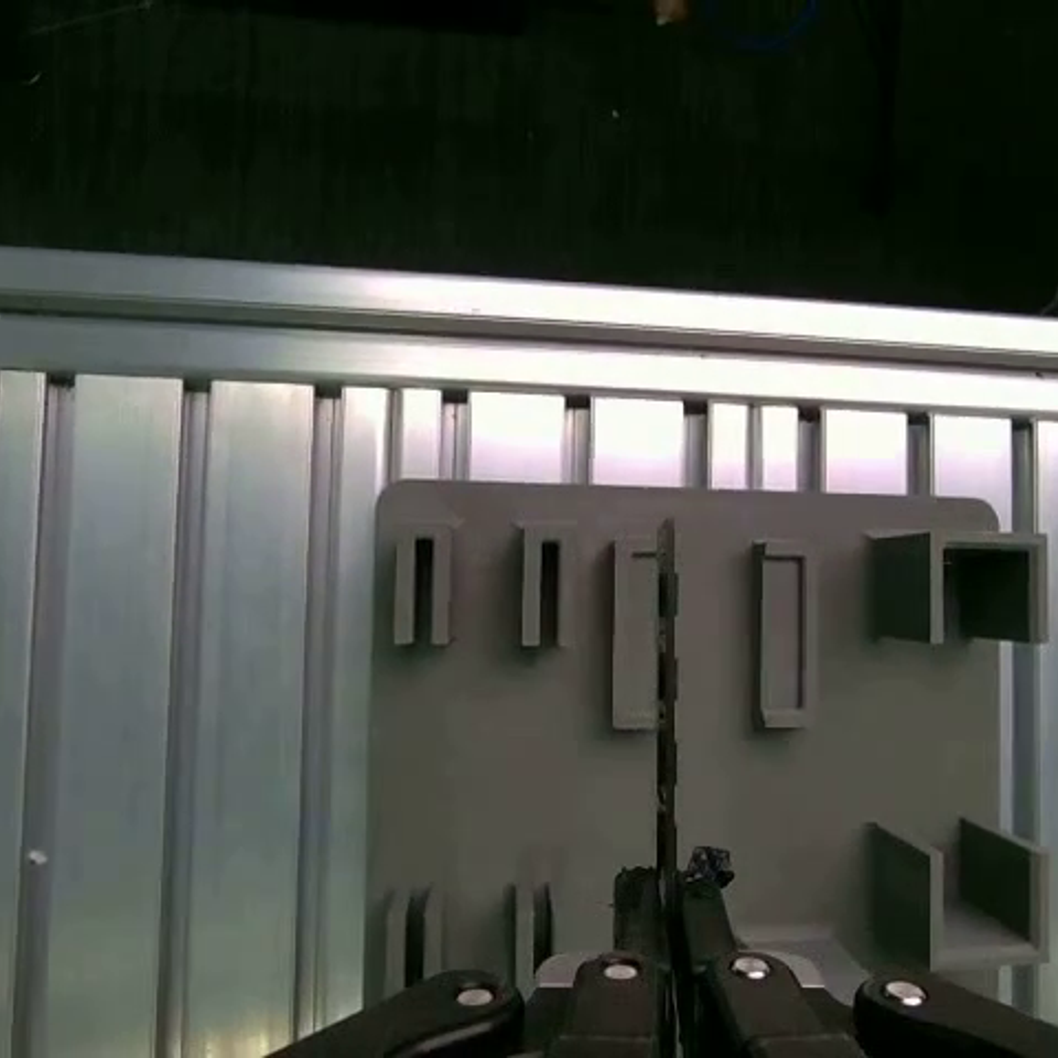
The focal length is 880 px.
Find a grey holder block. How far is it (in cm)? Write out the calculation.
Pixel: (1006, 600)
Edges: (871, 588), (1045, 588)
Size in pixels = 1045 - 871 = 174 px
True size ≈ 5.1 cm
Depth = focal length × true size / size in pixels = 880 × 5.1 / 174 = 25.8 cm
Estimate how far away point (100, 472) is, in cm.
26.2
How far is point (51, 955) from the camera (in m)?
0.256
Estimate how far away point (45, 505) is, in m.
0.261
